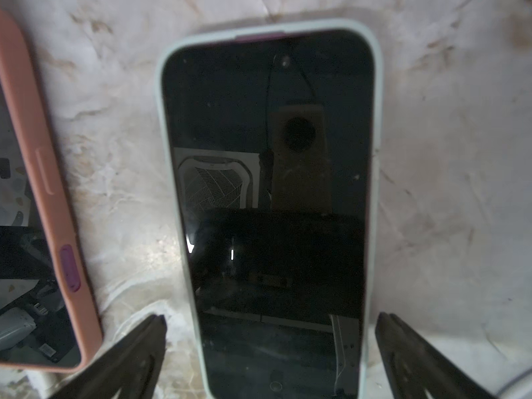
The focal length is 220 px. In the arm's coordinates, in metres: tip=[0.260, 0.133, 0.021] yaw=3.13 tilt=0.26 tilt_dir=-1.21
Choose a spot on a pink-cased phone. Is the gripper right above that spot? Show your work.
Pink-cased phone: at (11, 57)
Going straight down, the gripper lands at: (275, 321)
Error right in the image ≈ -0.092 m
Error up in the image ≈ 0.096 m
Image right, in the arm's axes = (cos(yaw), sin(yaw)) = (cos(3.13), sin(3.13)) = (-1.000, 0.012)
Image up, in the arm's axes = (-sin(yaw), cos(yaw)) = (-0.012, -1.000)
Move = error right × image right + error up × image up = -0.092 × (-1.000, 0.012) + 0.096 × (-0.012, -1.000) = (0.091, -0.097) m
Target = tip + move = (0.260, 0.133) + (0.091, -0.097) = (0.351, 0.036) m
Distance to move = √(0.091² + (-0.097)²) = 0.133 m
Lined up (within 0.02 m)? 0.133 ≥ 0.02, so no
